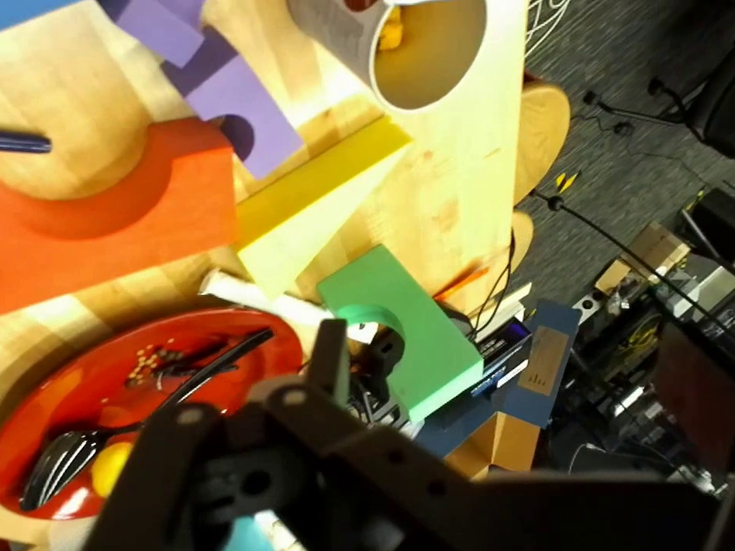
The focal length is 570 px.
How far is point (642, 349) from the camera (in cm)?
467.9
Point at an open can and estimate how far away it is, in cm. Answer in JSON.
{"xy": [431, 58], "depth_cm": 33.7}
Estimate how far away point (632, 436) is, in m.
4.775
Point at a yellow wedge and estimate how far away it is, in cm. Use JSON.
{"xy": [322, 206], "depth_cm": 40.6}
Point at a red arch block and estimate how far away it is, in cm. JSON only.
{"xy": [89, 233], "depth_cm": 31.4}
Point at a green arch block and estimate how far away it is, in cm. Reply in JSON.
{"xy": [419, 332], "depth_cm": 49.8}
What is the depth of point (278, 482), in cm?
11.2
